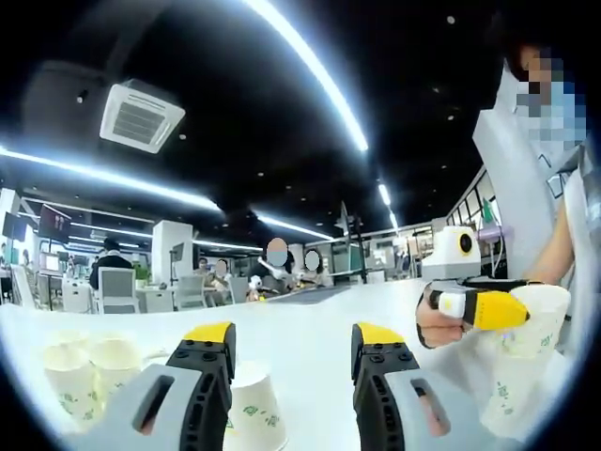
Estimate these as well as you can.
From the viewpoint of this photo, the white table at pixel (319,319) is 0.65 m away.
Of the surface at (139,272) and the surface at (285,97), the one sitting further away is the surface at (139,272).
The estimated distance from the white table at pixel (319,319) to the surface at (285,97) is 2.27 m.
The front-to-back separation from the surface at (251,85) back to the surface at (186,304) is 0.77 m.
The distance from the camera to the surface at (190,254) is 5.76 m.
The z-distance from the camera to the surface at (397,287) is 1.15 m.
The camera sees the surface at (284,324) at a depth of 0.61 m.
